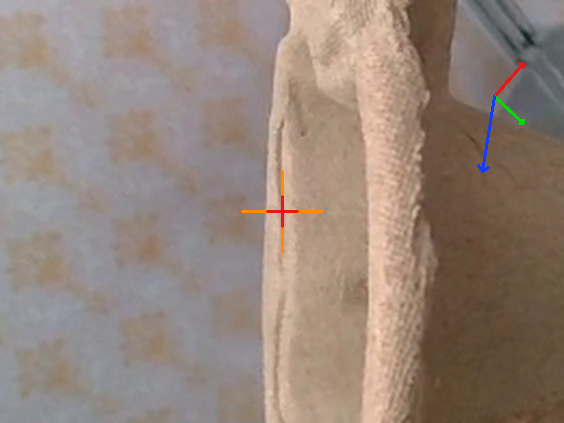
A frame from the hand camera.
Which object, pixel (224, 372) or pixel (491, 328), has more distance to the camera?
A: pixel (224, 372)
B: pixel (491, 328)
A
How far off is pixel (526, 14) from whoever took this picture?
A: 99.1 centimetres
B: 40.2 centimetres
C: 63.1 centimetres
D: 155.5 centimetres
A
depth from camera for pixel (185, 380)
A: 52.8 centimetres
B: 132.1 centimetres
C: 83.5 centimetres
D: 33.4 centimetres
C
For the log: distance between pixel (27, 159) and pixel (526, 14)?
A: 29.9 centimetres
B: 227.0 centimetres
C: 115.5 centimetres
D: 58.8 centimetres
D
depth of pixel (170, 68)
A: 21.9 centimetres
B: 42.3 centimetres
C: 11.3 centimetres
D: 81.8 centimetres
D
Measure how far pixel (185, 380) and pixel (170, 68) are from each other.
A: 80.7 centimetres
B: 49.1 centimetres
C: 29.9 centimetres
C
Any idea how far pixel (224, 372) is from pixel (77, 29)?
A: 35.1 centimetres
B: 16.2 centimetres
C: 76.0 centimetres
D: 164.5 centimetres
A
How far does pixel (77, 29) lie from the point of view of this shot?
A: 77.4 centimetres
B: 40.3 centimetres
A
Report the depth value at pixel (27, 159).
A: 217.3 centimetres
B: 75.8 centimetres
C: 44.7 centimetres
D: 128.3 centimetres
B
